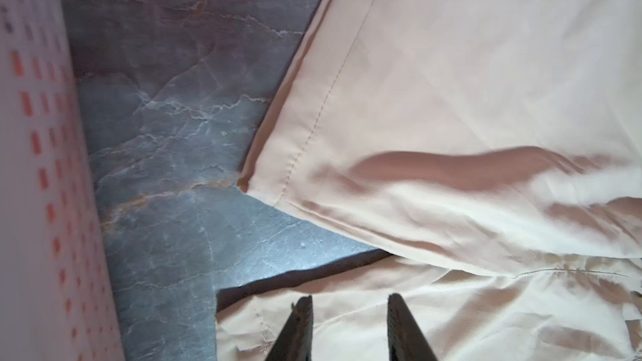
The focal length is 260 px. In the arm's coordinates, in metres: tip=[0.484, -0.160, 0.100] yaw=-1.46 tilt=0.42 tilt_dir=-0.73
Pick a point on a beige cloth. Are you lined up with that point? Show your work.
Beige cloth: at (494, 127)
Where the gripper would land: (307, 218)
Gap right in the picture ≈ 0.152 m
Gap up in the picture ≈ 0.052 m
Picture right, in the arm's axes = (cos(yaw), sin(yaw)) = (cos(-1.46), sin(-1.46)) = (0.111, -0.994)
Picture up, in the arm's axes = (-sin(yaw), cos(yaw)) = (0.994, 0.111)
Move = gap right × picture right + gap up × picture up = 0.152 × (0.111, -0.994) + 0.052 × (0.994, 0.111) = (0.069, -0.145) m
Target = tip + move = (0.484, -0.160) + (0.069, -0.145) = (0.553, -0.305) m
Length of the move = √(0.069² + (-0.145)²) = 0.161 m
Lined up (within 0.02 m)? 0.161 ≥ 0.02, so no
